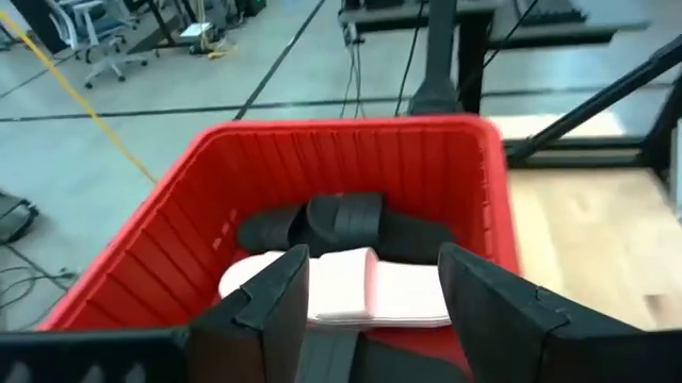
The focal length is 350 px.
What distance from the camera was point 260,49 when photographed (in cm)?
360.0

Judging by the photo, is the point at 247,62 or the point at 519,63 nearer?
the point at 519,63

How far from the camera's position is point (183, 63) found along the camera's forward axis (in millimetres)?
3711

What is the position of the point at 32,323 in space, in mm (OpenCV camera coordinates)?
(-1500, 622, 1648)

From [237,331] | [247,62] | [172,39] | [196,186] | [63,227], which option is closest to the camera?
[237,331]

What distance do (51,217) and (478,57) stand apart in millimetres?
2642

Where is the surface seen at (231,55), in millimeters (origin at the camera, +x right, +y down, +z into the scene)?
(-1180, -1468, 3620)

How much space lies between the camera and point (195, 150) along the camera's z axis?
19.81 inches

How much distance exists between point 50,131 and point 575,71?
4.40 metres

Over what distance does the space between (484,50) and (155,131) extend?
2.64 m

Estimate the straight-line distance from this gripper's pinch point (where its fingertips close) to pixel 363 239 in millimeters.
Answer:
393

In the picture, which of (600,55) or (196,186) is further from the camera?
(600,55)

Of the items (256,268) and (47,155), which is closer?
(256,268)

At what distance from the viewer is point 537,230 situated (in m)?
0.55

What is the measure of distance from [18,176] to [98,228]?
1238 millimetres

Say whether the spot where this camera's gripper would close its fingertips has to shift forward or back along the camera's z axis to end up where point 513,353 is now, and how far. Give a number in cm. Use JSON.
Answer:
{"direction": "back", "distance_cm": 4.2}

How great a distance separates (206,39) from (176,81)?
70.5cm

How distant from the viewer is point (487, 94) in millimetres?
2473

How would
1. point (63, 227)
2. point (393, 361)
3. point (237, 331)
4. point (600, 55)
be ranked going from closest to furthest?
point (237, 331), point (393, 361), point (63, 227), point (600, 55)

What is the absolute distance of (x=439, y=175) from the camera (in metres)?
0.49

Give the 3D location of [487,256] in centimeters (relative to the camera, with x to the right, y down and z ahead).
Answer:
(13.6, 5.9, 32.7)

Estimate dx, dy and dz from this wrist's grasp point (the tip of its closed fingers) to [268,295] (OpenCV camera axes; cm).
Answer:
(-2.5, 0.1, -4.0)

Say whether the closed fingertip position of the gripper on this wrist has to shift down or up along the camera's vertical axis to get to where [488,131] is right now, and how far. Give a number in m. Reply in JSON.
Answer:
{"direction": "up", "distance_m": 0.096}

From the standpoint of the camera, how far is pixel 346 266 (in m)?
0.45

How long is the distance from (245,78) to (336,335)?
3.17 metres

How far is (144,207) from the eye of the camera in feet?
1.39

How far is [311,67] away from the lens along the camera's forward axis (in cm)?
310.8
